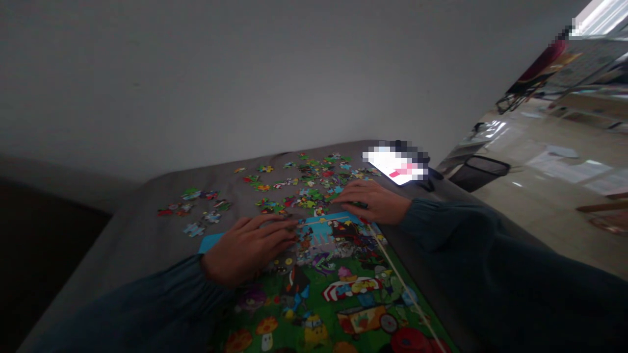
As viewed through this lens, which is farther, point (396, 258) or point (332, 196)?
point (332, 196)

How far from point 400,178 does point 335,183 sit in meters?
0.155

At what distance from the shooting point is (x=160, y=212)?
31.5 centimetres

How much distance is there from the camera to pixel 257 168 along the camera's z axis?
1.351 feet

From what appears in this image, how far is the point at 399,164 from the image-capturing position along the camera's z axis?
48.1 centimetres

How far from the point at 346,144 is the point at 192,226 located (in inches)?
17.96

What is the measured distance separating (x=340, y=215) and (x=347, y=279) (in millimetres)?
126

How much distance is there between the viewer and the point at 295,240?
0.262 m

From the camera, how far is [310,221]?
0.292m

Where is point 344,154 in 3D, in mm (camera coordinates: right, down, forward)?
(75, -87, 453)

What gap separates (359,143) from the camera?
490mm

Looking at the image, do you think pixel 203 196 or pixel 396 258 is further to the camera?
pixel 203 196

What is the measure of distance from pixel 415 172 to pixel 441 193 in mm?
84

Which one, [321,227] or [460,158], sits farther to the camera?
[460,158]

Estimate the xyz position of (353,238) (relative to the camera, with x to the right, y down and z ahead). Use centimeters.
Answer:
(5.7, 13.7, 26.3)

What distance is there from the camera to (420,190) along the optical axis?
1.126ft

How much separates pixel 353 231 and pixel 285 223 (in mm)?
119

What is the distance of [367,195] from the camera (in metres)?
0.248

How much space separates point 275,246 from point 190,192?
27.6 centimetres

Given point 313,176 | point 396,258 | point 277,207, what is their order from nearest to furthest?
point 396,258 < point 277,207 < point 313,176

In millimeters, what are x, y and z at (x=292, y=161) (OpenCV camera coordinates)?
(-72, -58, 438)

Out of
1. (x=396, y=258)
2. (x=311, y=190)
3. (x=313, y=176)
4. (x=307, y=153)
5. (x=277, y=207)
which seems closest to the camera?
(x=396, y=258)

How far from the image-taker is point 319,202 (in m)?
0.327
